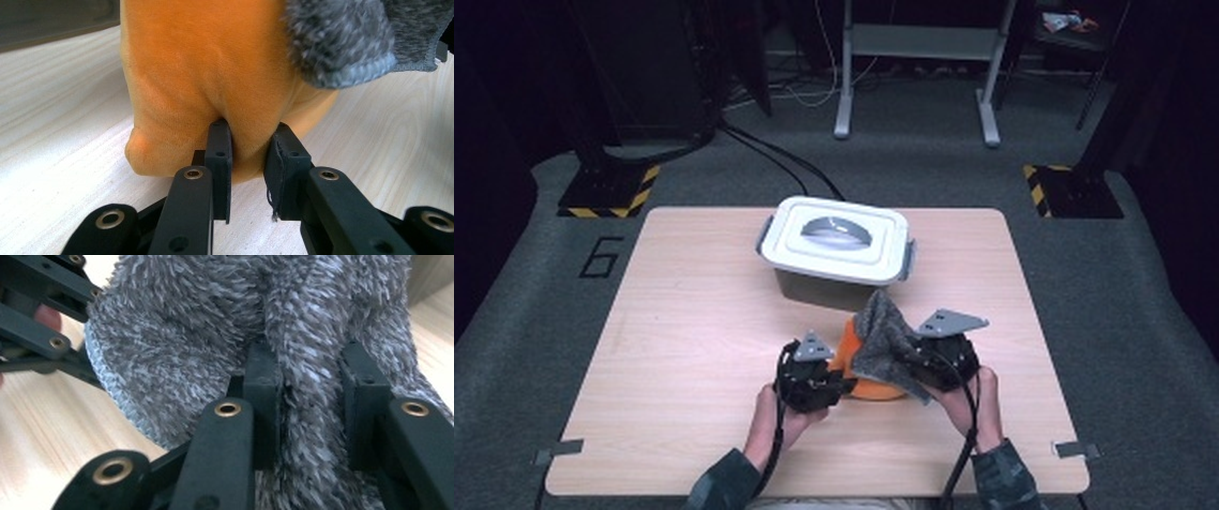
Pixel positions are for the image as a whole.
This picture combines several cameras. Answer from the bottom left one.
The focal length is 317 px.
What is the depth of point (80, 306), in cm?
16.5
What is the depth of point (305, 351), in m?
0.084
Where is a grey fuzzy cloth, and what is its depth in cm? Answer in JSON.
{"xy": [259, 258], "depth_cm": 9.3}
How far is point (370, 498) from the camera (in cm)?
8.3
